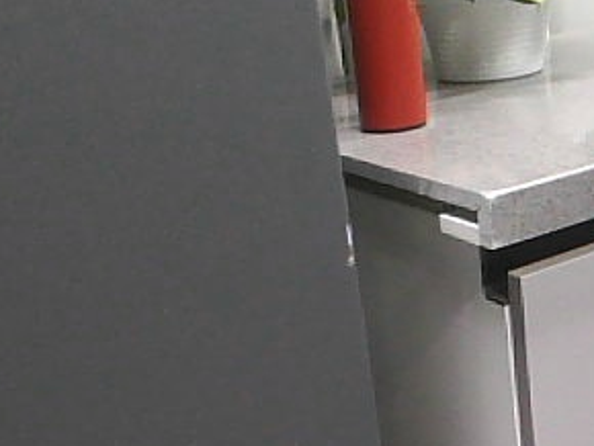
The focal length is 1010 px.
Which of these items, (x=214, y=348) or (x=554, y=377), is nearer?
(x=214, y=348)

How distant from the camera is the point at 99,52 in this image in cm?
48.6

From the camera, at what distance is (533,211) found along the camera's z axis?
0.753 metres

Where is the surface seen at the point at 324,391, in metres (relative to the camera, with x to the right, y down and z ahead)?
(0.016, 0.096, 0.574)

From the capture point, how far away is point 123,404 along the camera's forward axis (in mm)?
523

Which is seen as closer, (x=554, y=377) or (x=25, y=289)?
(x=25, y=289)

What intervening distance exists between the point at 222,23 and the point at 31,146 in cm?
10.8

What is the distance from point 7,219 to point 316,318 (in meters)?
0.171

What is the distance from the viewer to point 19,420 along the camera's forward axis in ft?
1.644

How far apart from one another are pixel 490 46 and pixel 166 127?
0.700 meters

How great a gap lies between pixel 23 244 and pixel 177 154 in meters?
0.084

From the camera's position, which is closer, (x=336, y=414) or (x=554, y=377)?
(x=336, y=414)

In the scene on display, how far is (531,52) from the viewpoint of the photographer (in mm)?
1147

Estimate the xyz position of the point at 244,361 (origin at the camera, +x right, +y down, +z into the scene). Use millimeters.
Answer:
(-28, 75, 549)

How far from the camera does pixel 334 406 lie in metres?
0.578

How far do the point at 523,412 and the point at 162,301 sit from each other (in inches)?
15.07

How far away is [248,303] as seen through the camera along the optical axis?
21.47 inches

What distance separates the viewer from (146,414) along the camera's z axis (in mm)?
529

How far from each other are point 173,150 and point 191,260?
58 millimetres

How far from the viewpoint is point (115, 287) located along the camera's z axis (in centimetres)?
51.2

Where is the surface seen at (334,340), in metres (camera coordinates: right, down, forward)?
(0.021, 0.067, 0.572)
